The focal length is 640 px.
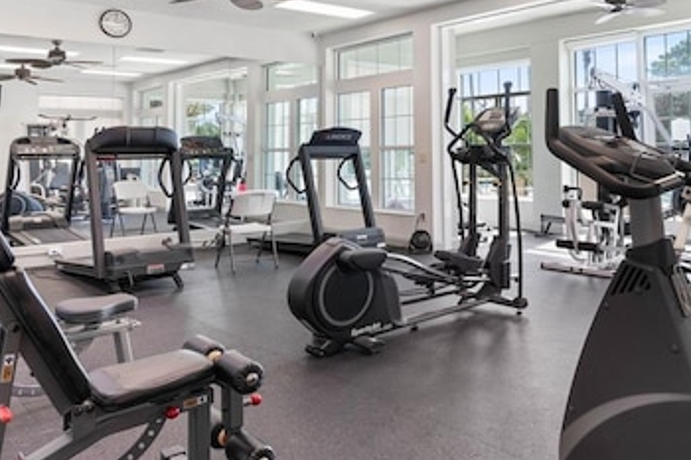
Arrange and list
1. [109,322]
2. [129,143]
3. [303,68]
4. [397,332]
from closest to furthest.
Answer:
[109,322]
[397,332]
[129,143]
[303,68]

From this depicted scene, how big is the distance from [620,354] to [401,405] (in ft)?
5.52

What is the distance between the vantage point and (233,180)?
31.1ft

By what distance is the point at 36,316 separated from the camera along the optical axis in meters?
1.84

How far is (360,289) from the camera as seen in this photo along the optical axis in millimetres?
4119

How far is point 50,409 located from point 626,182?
9.53 ft

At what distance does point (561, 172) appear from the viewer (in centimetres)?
1019

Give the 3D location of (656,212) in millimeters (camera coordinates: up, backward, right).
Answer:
(44, -1541, 772)

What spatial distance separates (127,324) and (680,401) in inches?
96.8

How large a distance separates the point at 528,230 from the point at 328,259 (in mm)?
7319

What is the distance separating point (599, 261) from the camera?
681 cm

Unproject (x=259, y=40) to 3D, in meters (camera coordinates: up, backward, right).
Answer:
(2.78, -10.02, -1.23)

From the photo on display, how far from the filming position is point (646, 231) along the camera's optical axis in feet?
5.01

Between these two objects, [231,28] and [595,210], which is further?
[231,28]

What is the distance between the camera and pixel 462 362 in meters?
3.78

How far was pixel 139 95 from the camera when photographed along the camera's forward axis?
909cm

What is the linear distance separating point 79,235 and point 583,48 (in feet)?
25.4

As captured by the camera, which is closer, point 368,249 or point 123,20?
point 368,249

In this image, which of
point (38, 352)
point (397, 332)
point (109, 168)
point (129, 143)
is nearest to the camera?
point (38, 352)

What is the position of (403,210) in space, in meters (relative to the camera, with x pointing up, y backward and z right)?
(0.27, -9.38, 0.87)

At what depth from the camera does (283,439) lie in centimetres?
275

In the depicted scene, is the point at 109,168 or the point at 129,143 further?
the point at 109,168

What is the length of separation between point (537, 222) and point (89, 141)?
22.7 feet
